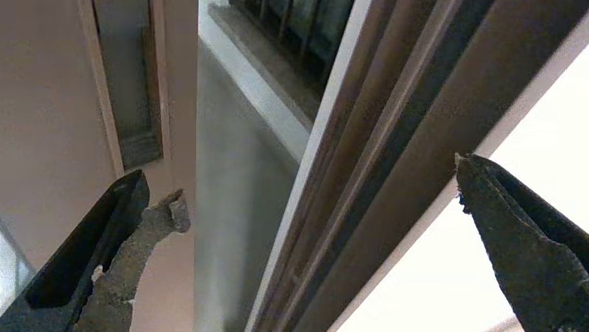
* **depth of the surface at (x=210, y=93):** 5 feet
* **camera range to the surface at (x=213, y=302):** 4 feet
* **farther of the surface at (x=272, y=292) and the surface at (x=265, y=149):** the surface at (x=265, y=149)
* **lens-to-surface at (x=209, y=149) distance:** 5 feet
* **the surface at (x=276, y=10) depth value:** 4 feet
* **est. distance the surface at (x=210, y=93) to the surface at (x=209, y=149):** 1 foot
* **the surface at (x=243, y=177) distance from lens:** 5 feet
